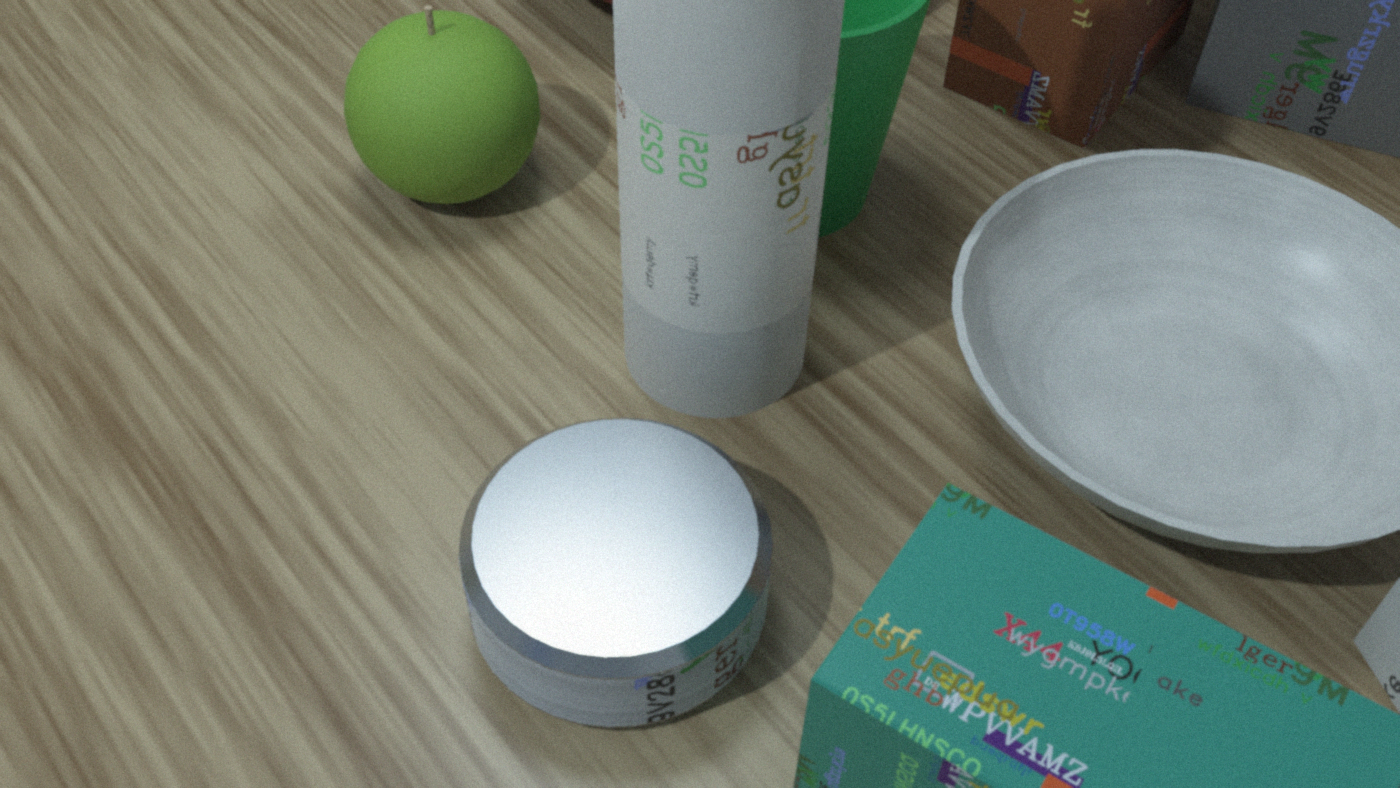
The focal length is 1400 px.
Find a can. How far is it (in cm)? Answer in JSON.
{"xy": [616, 571], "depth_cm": 36.8}
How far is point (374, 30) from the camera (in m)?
0.578
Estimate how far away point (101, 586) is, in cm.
40.3
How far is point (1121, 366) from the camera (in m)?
0.460
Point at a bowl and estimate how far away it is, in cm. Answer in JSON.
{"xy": [1194, 346], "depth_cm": 46.6}
